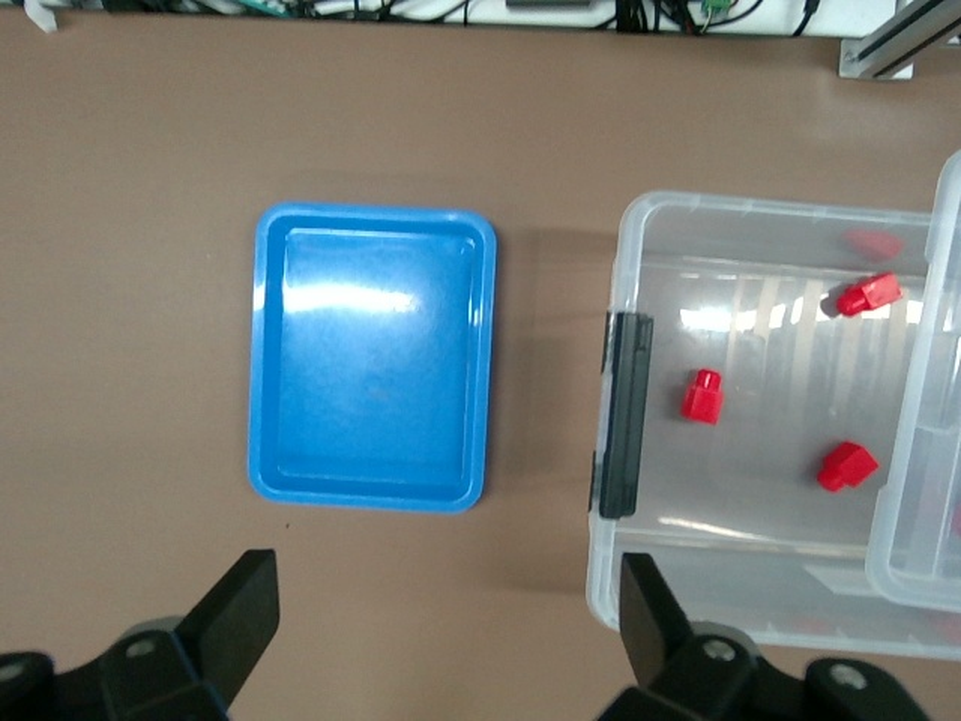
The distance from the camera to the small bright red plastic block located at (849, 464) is 0.63 metres.
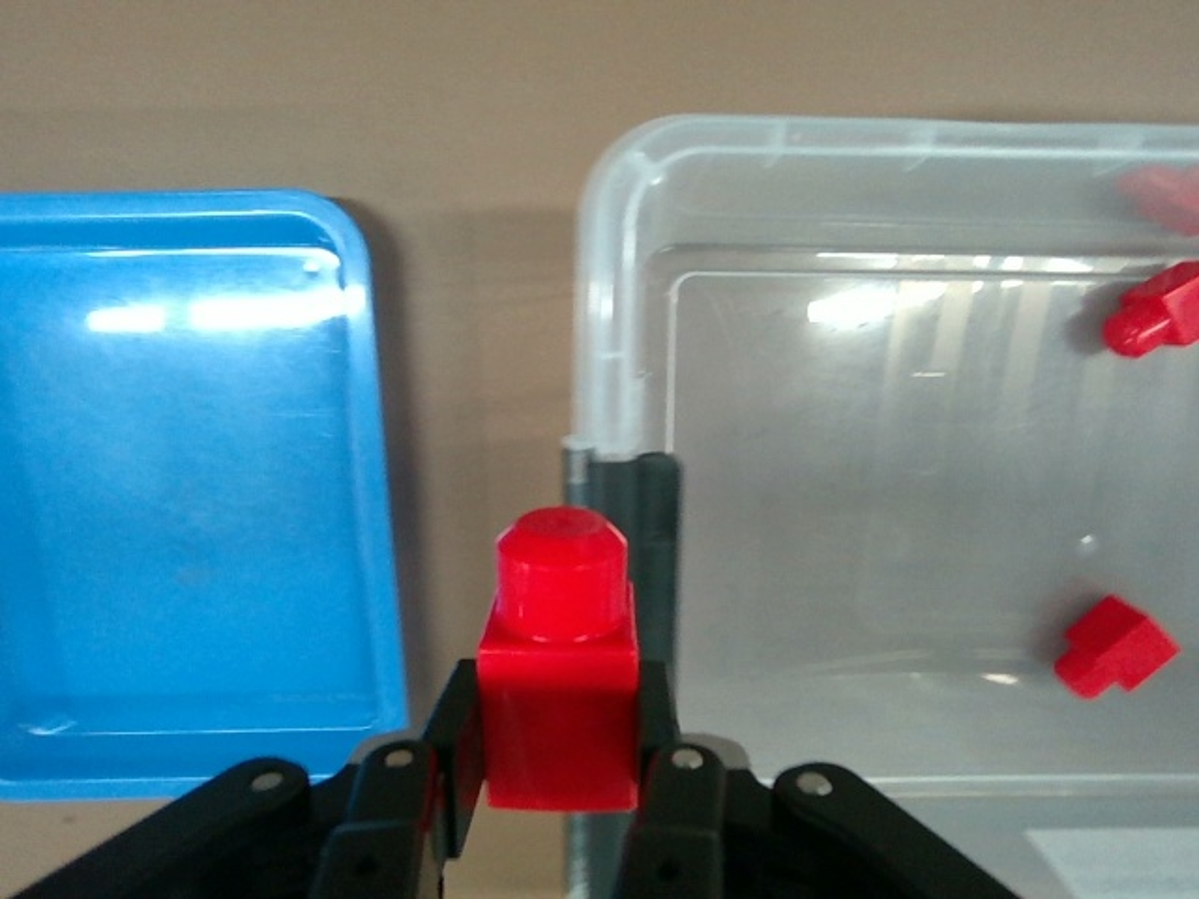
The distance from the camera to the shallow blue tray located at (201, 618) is 0.42 metres.
